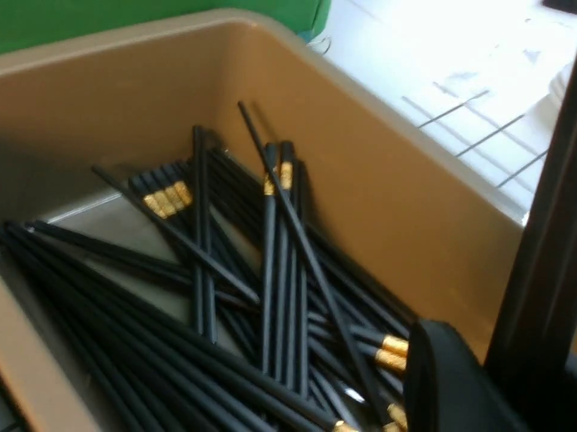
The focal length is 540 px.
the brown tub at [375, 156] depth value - 0.302 m.
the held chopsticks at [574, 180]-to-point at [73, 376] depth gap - 0.149 m.
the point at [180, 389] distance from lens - 0.236 m.
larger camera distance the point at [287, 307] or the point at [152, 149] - The point at [152, 149].
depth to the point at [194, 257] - 0.284 m.
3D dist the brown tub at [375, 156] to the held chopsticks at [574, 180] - 0.221 m.
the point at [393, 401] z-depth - 0.266 m.
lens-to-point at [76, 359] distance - 0.243 m.
